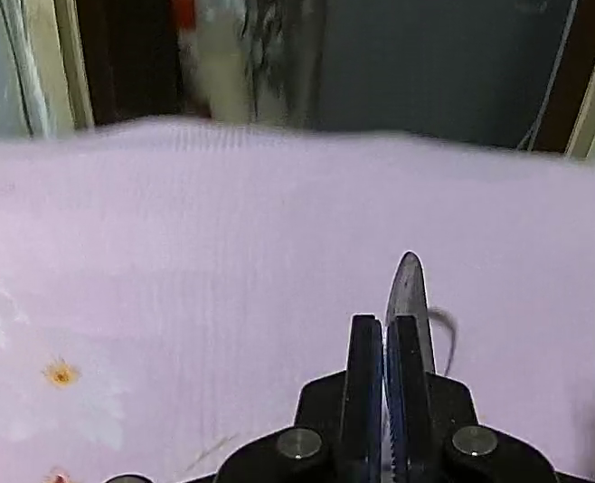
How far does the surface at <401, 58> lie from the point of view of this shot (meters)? 0.972 meters
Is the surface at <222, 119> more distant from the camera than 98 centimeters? yes
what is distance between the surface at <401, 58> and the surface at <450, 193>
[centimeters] 73.4 centimeters
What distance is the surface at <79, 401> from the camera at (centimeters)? 21.9 centimeters
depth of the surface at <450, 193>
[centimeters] 31.3 centimeters
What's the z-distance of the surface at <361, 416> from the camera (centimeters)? 9.2 centimeters
